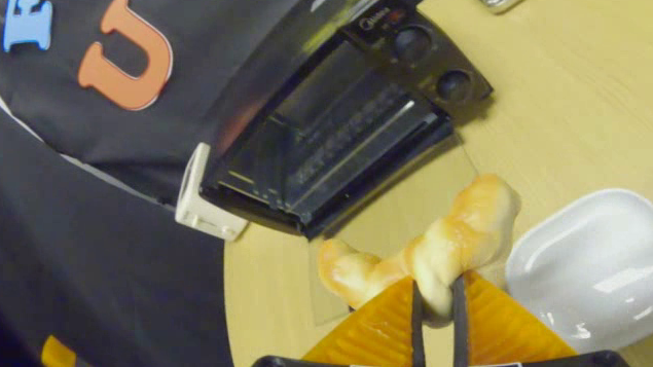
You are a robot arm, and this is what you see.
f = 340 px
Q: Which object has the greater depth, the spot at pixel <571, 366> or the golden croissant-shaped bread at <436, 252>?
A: The golden croissant-shaped bread at <436, 252>
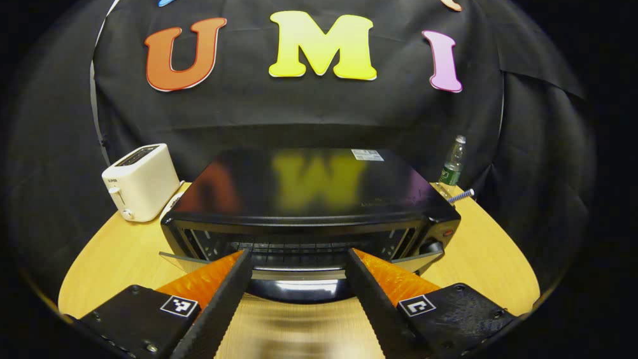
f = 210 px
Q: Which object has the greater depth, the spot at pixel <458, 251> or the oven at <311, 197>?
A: The spot at pixel <458, 251>
